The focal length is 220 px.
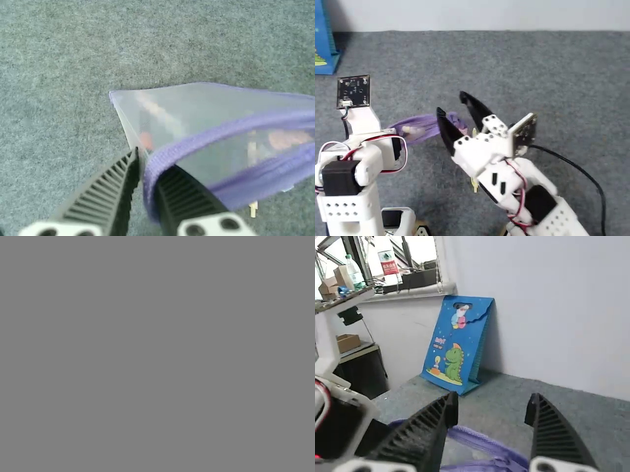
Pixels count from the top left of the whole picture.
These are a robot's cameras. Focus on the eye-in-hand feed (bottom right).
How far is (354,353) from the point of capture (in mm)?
1050

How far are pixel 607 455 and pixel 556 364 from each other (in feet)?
0.672

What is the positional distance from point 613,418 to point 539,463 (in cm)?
40.8

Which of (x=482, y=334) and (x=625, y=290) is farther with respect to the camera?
(x=482, y=334)

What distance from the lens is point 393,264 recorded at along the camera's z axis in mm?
705

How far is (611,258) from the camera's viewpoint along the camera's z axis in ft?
1.164

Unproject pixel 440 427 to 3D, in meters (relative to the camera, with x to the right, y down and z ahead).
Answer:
(-0.013, 0.033, 0.097)

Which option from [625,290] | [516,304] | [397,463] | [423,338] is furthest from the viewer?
[423,338]

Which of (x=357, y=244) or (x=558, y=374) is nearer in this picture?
(x=558, y=374)

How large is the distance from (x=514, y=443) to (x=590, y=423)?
0.141m

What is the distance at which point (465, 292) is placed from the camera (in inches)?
23.06

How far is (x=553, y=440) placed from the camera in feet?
0.288

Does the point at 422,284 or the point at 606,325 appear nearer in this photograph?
the point at 606,325

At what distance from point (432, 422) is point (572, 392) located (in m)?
0.458

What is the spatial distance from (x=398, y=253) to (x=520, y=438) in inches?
24.49

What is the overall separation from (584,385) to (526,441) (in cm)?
18.5

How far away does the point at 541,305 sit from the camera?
1.525 feet

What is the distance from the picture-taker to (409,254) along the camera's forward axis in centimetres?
67.6

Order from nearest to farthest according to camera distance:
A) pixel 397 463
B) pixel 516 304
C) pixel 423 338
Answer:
pixel 397 463 → pixel 516 304 → pixel 423 338

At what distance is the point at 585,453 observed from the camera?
8.2 centimetres

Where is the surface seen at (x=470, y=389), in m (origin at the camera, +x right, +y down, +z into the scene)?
(0.001, 0.094, 0.554)

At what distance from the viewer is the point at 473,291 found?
56.8cm

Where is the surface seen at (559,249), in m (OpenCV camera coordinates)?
(0.160, -0.182, 0.400)
